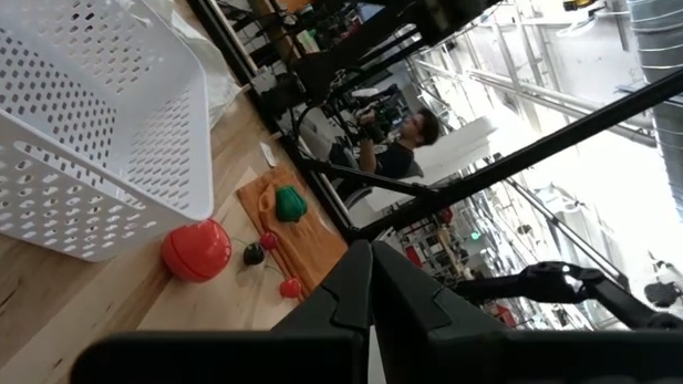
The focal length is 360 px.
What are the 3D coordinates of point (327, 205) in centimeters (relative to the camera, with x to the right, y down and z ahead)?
(-3.3, 3.1, 83.2)

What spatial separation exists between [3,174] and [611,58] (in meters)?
3.591

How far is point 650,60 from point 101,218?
8.536 feet

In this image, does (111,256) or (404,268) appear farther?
(111,256)

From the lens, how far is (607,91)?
2893mm

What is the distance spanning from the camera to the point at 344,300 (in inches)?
2.66

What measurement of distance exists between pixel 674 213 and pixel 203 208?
298.2 centimetres

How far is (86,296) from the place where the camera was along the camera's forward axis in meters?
0.221

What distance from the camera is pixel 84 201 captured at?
180mm

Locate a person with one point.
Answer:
(402, 144)

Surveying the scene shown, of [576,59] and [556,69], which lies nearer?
[576,59]

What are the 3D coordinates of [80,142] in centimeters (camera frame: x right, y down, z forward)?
(-19.8, -3.8, 27.1)

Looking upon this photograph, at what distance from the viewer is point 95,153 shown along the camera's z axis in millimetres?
279

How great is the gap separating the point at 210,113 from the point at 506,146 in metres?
3.734

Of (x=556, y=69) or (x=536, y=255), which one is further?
(x=536, y=255)

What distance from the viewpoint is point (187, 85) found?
1.066 ft

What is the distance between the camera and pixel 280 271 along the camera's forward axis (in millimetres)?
469

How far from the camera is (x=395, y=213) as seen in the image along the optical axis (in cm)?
84.2
